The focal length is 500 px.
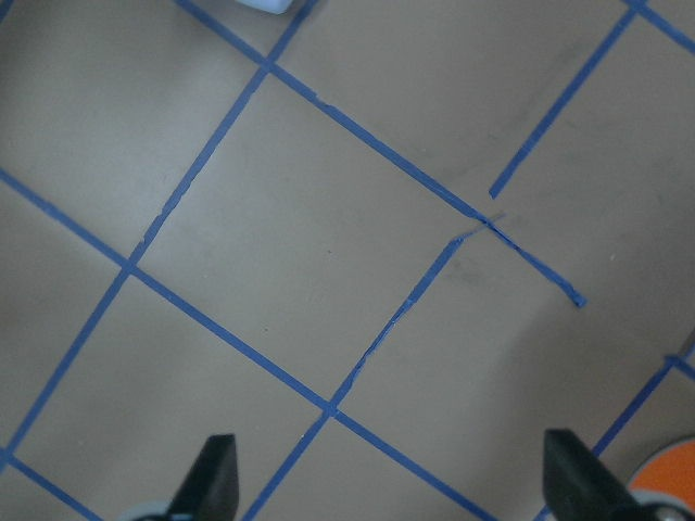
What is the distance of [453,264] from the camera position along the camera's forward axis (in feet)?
1.595

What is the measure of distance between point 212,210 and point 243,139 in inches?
2.96

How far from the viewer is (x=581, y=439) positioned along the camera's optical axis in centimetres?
49.7

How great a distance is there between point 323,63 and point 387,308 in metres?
0.242

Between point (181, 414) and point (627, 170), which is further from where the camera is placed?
point (181, 414)

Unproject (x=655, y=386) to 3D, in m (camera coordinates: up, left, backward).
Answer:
(-0.127, -0.294, -0.488)

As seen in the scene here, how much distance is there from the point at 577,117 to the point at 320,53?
9.73 inches

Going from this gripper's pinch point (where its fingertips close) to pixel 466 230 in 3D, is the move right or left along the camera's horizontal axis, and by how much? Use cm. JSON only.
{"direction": "right", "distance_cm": 9.7}

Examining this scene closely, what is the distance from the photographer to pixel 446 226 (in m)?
0.483

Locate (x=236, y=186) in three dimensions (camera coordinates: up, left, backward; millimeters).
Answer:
(69, 115, -488)

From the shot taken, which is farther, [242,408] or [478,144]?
[242,408]

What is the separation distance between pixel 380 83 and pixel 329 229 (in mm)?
147

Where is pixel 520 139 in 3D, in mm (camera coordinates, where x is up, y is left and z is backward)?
(111, -157, -472)

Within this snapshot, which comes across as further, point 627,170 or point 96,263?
point 96,263

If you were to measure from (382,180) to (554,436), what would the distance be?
1.195ft

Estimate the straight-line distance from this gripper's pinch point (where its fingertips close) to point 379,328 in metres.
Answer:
0.336

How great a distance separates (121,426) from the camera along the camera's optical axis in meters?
0.517

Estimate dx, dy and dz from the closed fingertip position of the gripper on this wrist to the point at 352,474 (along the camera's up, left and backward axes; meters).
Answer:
(-0.162, 0.013, -0.352)

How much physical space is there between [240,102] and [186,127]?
0.058 metres

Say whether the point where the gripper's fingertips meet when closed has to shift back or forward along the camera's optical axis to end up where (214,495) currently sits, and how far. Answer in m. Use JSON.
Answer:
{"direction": "back", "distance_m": 0.039}

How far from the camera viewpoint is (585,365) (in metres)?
0.490

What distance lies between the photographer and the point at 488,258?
48.4 centimetres

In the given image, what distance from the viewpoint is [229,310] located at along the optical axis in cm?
50.1

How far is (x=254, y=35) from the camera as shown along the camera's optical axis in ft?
1.553

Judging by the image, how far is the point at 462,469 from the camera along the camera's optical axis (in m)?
0.506
